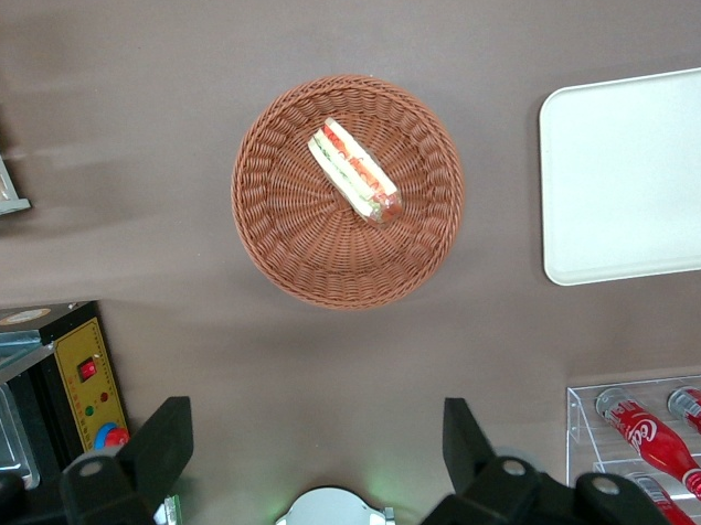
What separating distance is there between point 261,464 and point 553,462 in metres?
0.478

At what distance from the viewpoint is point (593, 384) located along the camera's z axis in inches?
25.58

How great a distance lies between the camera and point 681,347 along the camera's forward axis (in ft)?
2.070

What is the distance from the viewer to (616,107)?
556 mm

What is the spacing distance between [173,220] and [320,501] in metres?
0.489

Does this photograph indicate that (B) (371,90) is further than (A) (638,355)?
No

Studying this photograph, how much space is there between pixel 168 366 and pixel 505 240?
543 mm

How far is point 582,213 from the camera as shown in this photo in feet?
1.933

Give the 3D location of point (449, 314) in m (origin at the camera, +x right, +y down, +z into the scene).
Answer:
(0.147, 0.078, 0.631)

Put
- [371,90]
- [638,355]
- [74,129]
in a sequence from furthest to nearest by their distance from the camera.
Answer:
[638,355] > [74,129] > [371,90]

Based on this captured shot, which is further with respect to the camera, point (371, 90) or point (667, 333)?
point (667, 333)

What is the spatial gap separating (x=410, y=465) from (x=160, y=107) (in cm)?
65.8

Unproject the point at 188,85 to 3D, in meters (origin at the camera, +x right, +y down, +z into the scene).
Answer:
(-0.216, -0.236, 0.570)

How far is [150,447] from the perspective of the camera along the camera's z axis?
118mm

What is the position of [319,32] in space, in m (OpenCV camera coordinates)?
(-0.039, -0.295, 0.550)

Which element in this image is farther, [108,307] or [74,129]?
[108,307]

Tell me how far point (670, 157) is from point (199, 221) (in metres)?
0.650

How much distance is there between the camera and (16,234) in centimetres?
62.7

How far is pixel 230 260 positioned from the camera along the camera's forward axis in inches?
24.56

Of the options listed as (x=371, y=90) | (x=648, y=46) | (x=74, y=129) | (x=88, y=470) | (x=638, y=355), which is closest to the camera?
(x=88, y=470)

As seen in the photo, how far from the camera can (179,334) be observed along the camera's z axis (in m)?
0.654

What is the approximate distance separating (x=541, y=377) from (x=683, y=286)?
9.41 inches

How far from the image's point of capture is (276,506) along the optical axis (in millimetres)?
721
